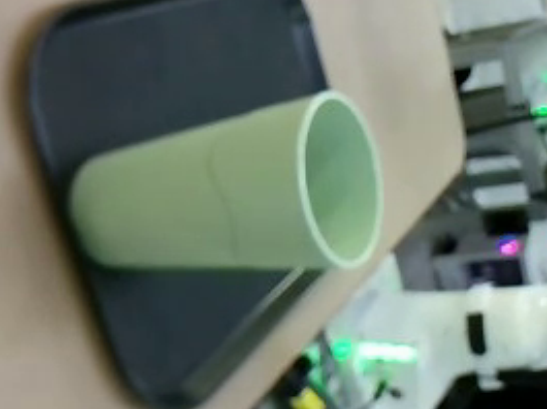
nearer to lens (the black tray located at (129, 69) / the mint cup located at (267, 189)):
The mint cup
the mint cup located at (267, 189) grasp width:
73 mm
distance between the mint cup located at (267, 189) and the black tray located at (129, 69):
182 mm
